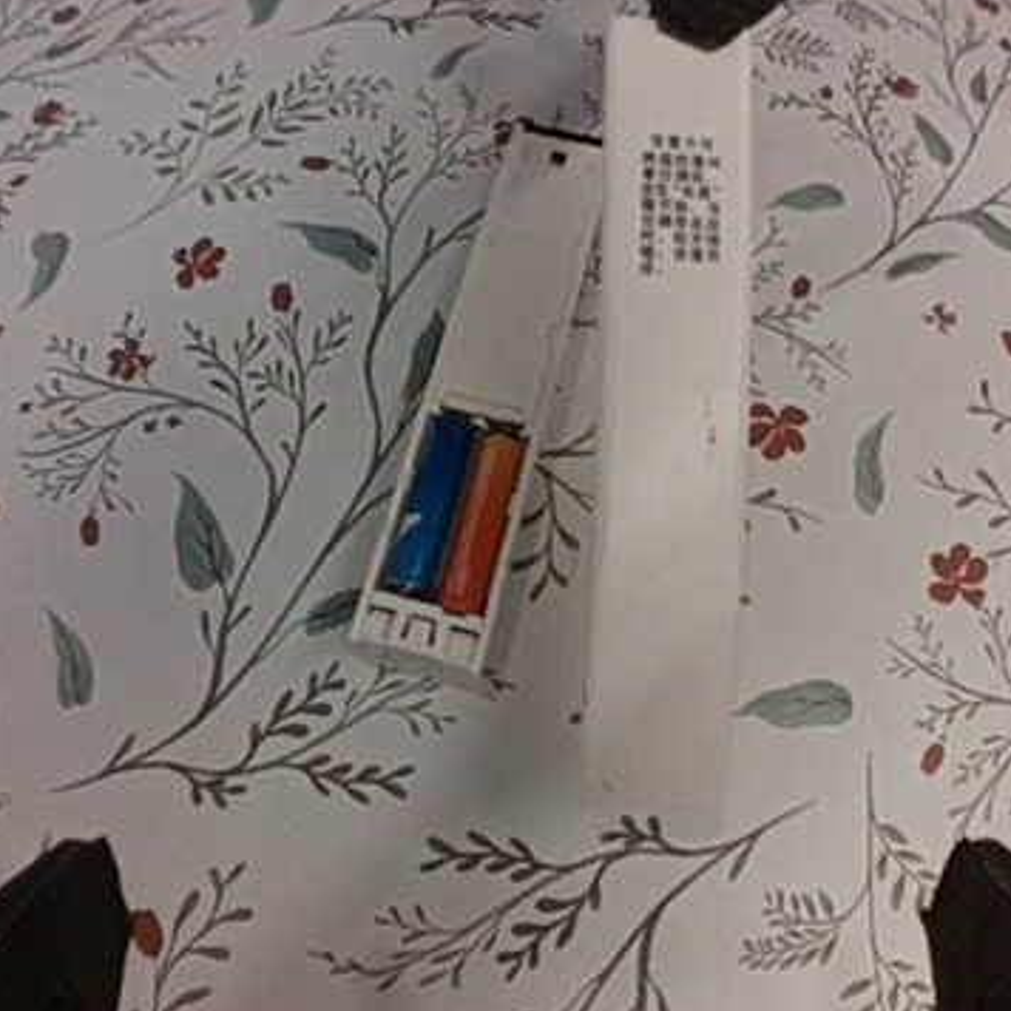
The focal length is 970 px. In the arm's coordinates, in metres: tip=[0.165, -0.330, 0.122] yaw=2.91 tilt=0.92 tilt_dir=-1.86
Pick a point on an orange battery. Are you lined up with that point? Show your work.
Orange battery: pixel (481, 535)
Going straight down, the gripper lands at: (489, 901)
Error right in the image: about -0.003 m
Error up in the image: about 0.078 m
Image right, in the arm's axes = (cos(yaw), sin(yaw)) = (cos(2.91), sin(2.91)) = (-0.973, 0.230)
Image up, in the arm's axes = (-sin(yaw), cos(yaw)) = (-0.230, -0.973)
Move = error right * image right + error up * image up = -0.003 * (-0.973, 0.230) + 0.078 * (-0.230, -0.973) = (-0.015, -0.077) m
Target = tip + move = (0.165, -0.330) + (-0.015, -0.077) = (0.150, -0.407) m
Length of the move = sqrt((-0.015)^2 + (-0.077)^2) = 0.078 m
Lined up (within 0.02 m)? 0.078 >= 0.02, so no
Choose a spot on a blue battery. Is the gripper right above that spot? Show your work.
Blue battery: pixel (430, 515)
Going straight down, the gripper lands at: (489, 901)
Error right in the image: about -0.014 m
Error up in the image: about 0.083 m
Image right, in the arm's axes = (cos(yaw), sin(yaw)) = (cos(2.91), sin(2.91)) = (-0.973, 0.230)
Image up, in the arm's axes = (-sin(yaw), cos(yaw)) = (-0.230, -0.973)
Move = error right * image right + error up * image up = -0.014 * (-0.973, 0.230) + 0.083 * (-0.230, -0.973) = (-0.005, -0.084) m
Target = tip + move = (0.165, -0.330) + (-0.005, -0.084) = (0.160, -0.414) m
Length of the move = sqrt((-0.005)^2 + (-0.084)^2) = 0.084 m
Lined up (within 0.02 m)? 0.084 >= 0.02, so no
